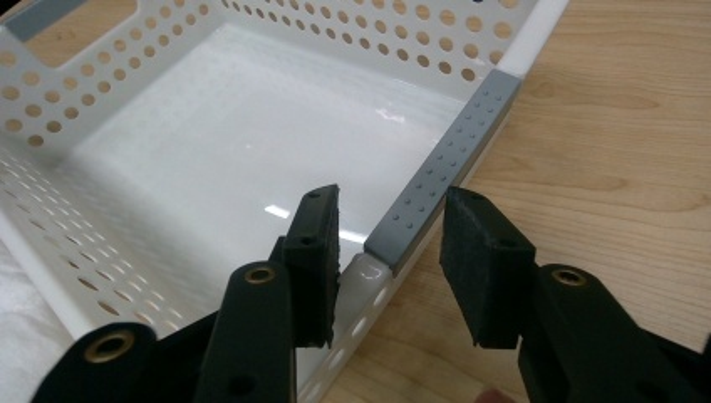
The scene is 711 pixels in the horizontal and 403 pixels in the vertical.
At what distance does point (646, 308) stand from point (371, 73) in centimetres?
20.0

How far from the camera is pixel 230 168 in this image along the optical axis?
0.764ft

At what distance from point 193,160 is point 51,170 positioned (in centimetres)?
11.1

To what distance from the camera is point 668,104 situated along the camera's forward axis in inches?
7.88

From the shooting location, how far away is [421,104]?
0.758 feet

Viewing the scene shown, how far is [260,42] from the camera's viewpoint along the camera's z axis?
0.967 ft

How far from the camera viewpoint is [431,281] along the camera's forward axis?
0.17 metres

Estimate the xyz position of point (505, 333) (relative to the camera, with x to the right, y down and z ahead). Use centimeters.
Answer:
(3.2, 2.8, 7.6)

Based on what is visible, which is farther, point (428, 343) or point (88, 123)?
point (88, 123)

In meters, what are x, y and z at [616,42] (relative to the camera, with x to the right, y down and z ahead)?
(0.167, -0.101, 0.231)

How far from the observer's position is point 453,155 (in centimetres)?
11.7

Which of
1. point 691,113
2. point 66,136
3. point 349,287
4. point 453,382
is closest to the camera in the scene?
point 349,287

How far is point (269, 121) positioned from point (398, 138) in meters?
0.09

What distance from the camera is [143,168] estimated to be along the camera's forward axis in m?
0.25

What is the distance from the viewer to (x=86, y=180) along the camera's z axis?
0.25m

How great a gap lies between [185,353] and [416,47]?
0.681ft

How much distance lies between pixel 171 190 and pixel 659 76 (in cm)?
30.3

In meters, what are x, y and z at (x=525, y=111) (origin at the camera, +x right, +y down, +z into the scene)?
(0.102, -0.053, 0.216)

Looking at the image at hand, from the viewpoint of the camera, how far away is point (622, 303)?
15.5cm

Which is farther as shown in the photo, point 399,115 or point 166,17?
point 166,17

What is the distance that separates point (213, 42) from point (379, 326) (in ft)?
0.89

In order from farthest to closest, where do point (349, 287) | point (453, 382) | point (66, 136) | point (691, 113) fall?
point (66, 136), point (691, 113), point (453, 382), point (349, 287)
